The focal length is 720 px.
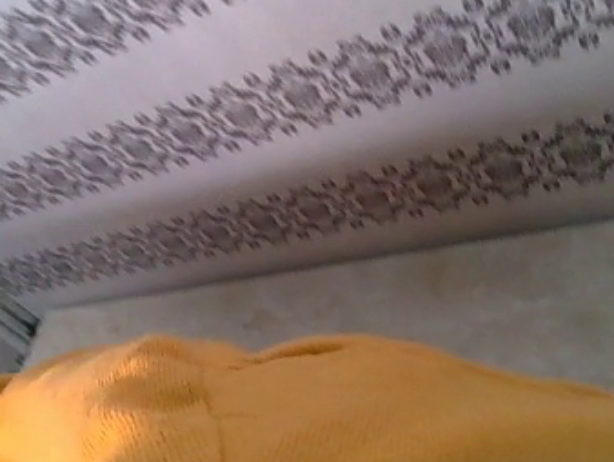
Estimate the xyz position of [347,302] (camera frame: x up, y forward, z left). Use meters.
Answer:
(-0.069, 0.695, -0.038)

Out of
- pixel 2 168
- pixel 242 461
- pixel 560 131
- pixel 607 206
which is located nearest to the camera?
pixel 242 461

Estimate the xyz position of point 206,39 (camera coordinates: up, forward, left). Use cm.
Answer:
(14.8, 54.6, 7.9)

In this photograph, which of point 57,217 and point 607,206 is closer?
point 607,206

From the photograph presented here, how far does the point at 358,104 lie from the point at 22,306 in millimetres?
613

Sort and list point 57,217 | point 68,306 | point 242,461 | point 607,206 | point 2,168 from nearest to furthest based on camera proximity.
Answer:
1. point 242,461
2. point 607,206
3. point 2,168
4. point 57,217
5. point 68,306

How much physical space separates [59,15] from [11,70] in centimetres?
8.9

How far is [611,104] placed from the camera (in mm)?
536

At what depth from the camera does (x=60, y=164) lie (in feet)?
2.294

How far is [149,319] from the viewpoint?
83.0 centimetres

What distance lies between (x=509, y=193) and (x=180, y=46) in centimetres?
30.2

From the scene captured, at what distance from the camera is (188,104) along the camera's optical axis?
0.604 metres

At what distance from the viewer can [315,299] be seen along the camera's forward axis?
0.720m

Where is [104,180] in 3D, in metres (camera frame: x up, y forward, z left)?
(0.051, 0.709, 0.206)

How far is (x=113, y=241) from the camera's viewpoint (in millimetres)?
791

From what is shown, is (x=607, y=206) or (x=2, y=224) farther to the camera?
(x=2, y=224)

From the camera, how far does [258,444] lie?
0.270 feet

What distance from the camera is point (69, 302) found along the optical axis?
92.7 cm

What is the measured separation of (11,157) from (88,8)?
9.08 inches

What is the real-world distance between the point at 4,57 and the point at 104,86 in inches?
3.57

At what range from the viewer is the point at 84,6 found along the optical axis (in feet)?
1.765

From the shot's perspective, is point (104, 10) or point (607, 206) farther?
point (607, 206)

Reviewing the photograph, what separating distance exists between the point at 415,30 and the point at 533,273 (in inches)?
9.24
